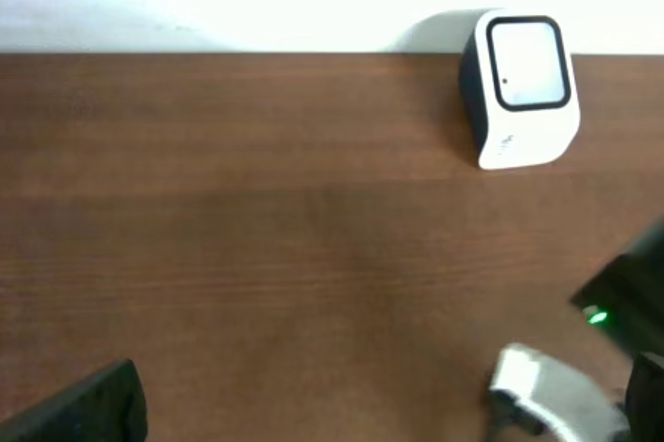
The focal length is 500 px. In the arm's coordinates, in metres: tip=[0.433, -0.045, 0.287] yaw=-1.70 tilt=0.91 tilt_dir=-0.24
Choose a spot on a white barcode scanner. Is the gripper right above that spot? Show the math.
White barcode scanner: at (517, 82)
Where the gripper would land: (329, 432)
Gap right in the image ≈ 0.148 m
Gap up in the image ≈ 0.286 m
Image right, in the arm's axes = (cos(yaw), sin(yaw)) = (cos(-1.70), sin(-1.70)) = (-0.129, -0.992)
Image up, in the arm's axes = (-sin(yaw), cos(yaw)) = (0.992, -0.129)
Move = gap right * image right + gap up * image up = 0.148 * (-0.129, -0.992) + 0.286 * (0.992, -0.129) = (0.265, -0.184) m
New position = tip + move = (0.433, -0.045) + (0.265, -0.184) = (0.698, -0.229) m
Length of the move = sqrt(0.265^2 + (-0.184)^2) = 0.323 m
Lined up (within 0.02 m)? 0.323 >= 0.02, so no
